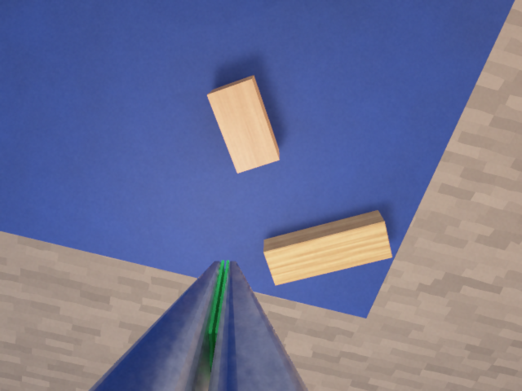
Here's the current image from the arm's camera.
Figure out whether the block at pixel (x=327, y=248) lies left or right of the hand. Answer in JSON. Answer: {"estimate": "right"}
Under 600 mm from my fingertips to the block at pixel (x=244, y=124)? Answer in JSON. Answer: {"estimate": true}
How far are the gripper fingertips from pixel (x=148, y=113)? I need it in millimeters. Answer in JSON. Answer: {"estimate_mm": 319}
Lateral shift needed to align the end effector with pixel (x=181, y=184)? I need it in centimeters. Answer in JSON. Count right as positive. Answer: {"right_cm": -7.6}
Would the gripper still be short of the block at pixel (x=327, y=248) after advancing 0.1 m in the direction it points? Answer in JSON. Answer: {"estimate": true}
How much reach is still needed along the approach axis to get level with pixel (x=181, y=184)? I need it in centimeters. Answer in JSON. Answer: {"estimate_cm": 30.3}
